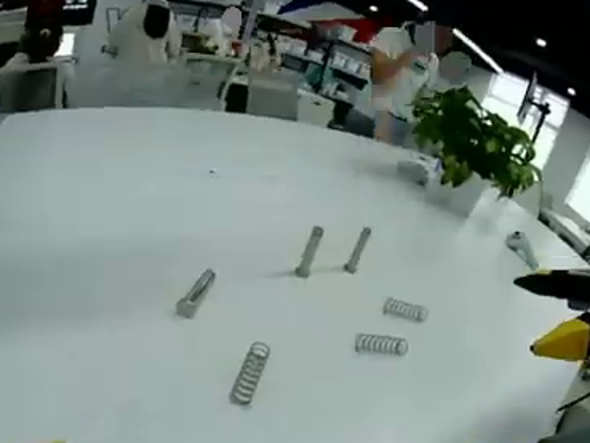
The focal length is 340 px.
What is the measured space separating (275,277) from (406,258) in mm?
244

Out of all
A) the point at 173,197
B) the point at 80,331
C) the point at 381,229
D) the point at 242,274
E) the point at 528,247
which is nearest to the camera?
the point at 80,331

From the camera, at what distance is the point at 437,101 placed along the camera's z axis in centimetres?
84.9

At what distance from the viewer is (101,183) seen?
44.0cm

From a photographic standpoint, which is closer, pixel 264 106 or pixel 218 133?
pixel 218 133

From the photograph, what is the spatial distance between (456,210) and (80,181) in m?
0.884

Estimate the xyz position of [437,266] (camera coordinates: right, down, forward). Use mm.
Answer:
(232, 64, 515)

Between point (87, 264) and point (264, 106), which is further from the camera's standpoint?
point (264, 106)

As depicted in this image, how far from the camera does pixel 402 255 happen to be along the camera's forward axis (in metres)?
0.504

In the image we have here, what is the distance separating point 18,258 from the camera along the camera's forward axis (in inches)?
10.12

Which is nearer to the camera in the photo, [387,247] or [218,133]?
[387,247]

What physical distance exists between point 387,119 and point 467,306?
132.0cm

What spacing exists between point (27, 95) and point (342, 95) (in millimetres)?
4960

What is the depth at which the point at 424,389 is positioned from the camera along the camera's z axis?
266 mm

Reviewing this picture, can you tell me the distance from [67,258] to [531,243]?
4.347ft

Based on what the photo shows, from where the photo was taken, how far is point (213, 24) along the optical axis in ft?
14.757

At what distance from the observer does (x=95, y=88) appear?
103.7 cm

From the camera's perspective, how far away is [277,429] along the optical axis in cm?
19.5

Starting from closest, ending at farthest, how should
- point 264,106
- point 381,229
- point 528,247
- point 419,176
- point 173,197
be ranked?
point 173,197 → point 381,229 → point 528,247 → point 419,176 → point 264,106

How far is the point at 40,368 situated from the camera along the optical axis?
0.561 ft

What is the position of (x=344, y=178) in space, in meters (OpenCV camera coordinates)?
(0.114, -0.103, 0.782)

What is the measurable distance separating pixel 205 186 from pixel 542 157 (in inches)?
204.94

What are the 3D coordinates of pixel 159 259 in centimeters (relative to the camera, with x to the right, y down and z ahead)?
(-13.6, 3.5, 32.0)
